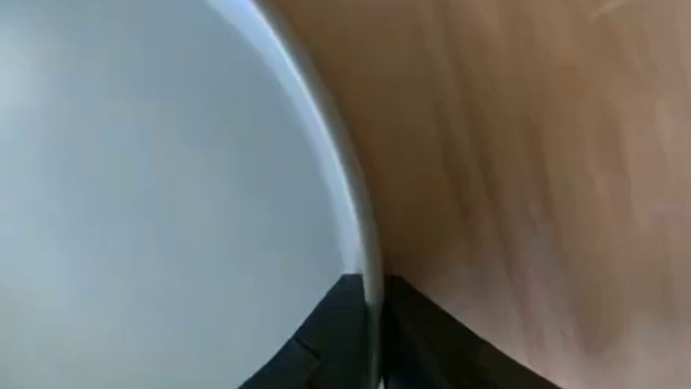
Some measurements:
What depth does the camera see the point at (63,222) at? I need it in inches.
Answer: 5.3 in.
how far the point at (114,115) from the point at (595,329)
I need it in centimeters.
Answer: 11.7 cm.
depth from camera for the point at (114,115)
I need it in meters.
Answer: 0.123 m.
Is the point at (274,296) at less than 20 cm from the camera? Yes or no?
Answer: Yes.
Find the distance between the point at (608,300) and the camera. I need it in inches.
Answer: 3.8 in.
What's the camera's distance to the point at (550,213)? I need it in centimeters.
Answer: 9.7 cm.
